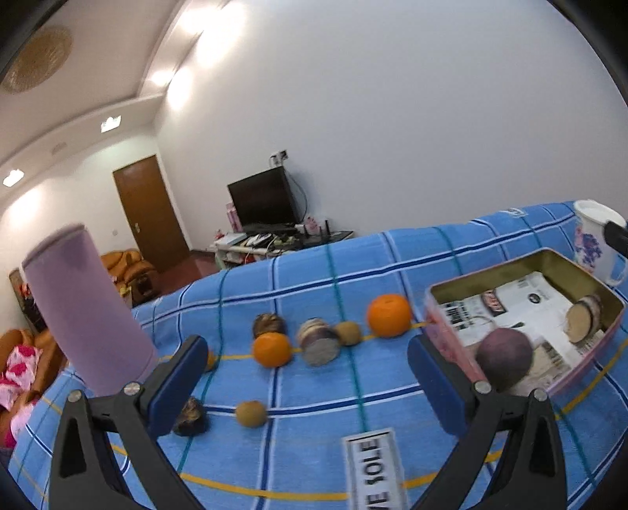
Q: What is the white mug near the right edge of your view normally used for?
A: Holding drinks
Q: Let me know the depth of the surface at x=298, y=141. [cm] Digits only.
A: 152.5
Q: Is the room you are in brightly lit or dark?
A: The room is brightly lit, with several ceiling lights on.
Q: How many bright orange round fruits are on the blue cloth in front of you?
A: There are two bright orange round fruits on the cloth.
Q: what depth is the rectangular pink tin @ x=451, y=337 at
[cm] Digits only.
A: 15.5
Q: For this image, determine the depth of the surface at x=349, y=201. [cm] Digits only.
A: 151.2
